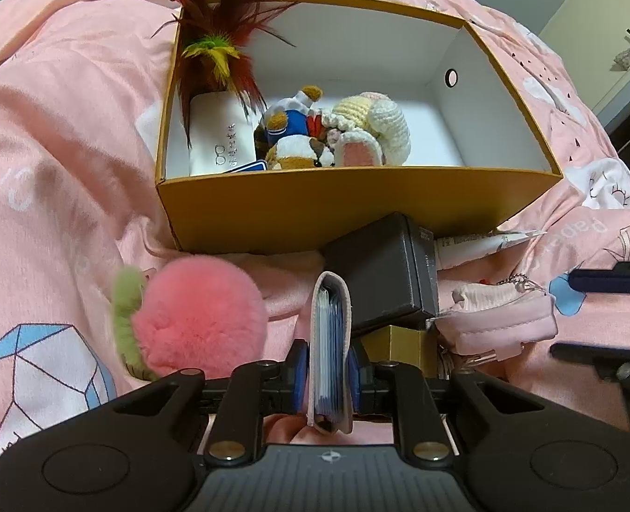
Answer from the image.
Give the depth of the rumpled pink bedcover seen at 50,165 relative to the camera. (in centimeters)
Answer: 14.8 cm
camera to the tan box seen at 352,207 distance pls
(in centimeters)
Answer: 22.5 cm
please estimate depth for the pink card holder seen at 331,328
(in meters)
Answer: 0.144 m
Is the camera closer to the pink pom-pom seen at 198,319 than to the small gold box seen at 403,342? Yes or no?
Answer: Yes
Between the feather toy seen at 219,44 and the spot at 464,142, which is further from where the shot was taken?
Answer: The spot at 464,142
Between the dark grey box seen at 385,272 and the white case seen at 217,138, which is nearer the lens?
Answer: The dark grey box
